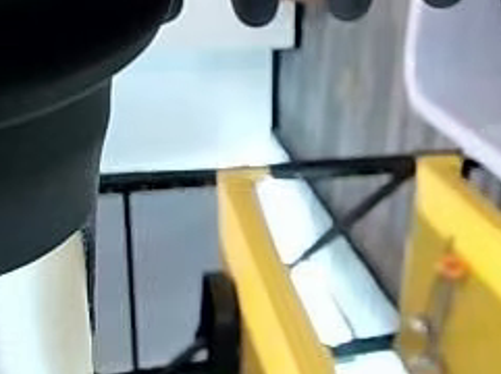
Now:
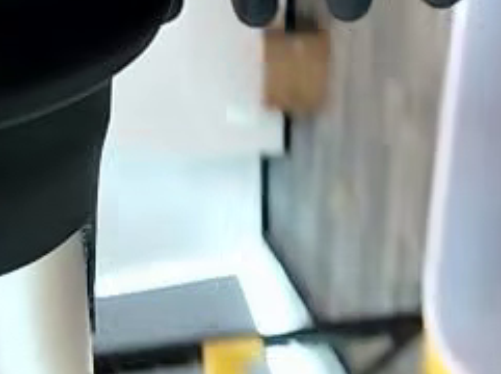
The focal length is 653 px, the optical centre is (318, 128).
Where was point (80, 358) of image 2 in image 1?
on the gripper
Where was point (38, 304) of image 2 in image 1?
on the gripper
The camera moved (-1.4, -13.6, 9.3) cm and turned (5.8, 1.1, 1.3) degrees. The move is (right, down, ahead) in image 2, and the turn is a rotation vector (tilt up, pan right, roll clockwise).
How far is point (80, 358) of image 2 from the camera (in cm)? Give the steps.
Same point in image 1: it moves with the camera, so can't triangulate
Depth by eye ≈ 8.2 cm
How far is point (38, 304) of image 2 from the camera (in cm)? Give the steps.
Same point in image 1: it moves with the camera, so can't triangulate
Depth by eye ≈ 7.2 cm
